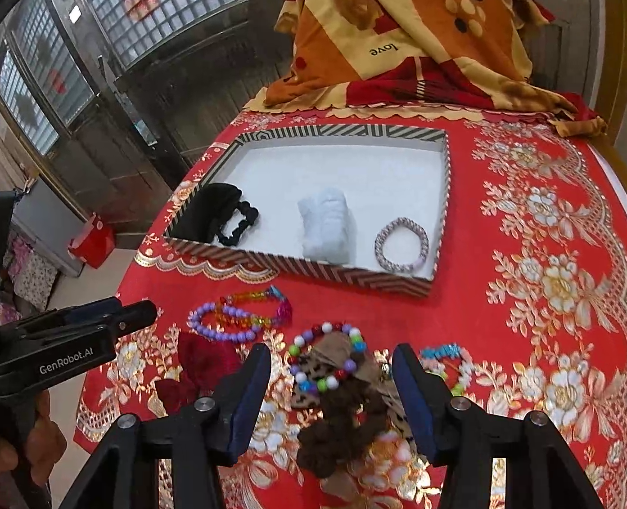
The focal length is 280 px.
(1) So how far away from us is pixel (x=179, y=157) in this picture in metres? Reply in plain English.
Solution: In this image, the depth of pixel (x=179, y=157) is roughly 1.154 m.
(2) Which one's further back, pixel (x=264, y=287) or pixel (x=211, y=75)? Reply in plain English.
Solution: Comparing how far pixel (x=264, y=287) and pixel (x=211, y=75) are from the camera, the farther is pixel (x=211, y=75).
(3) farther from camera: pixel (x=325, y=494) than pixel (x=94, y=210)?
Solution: No
